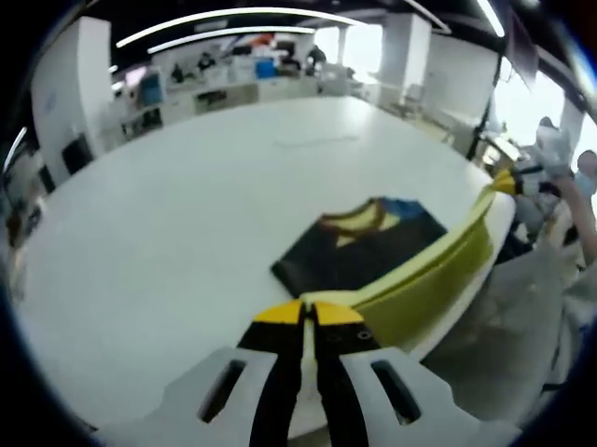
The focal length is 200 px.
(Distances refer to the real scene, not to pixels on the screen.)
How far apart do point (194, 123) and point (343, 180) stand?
29.42 inches

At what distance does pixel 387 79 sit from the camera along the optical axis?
3288mm

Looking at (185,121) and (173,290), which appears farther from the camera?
(185,121)

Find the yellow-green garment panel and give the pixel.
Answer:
(438, 278)

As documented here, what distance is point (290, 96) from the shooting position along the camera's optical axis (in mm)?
2133

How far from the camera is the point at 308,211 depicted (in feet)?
1.19

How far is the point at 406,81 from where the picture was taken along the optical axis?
9.711ft

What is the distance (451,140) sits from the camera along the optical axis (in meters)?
1.76

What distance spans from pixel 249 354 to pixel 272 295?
19.6 cm

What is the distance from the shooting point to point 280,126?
668mm

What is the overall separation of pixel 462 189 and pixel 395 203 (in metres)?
0.30

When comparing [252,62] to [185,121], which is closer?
[185,121]

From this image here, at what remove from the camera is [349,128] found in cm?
68.9

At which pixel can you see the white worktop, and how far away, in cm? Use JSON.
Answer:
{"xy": [187, 214], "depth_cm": 34.3}

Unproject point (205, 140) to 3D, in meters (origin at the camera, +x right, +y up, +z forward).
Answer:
(-0.344, 0.270, 0.583)

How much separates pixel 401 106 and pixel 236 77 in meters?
2.96

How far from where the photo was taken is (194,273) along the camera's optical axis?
26.0 cm

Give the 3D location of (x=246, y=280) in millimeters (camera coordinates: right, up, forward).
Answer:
(-83, -88, 262)

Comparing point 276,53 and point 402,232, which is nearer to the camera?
point 402,232
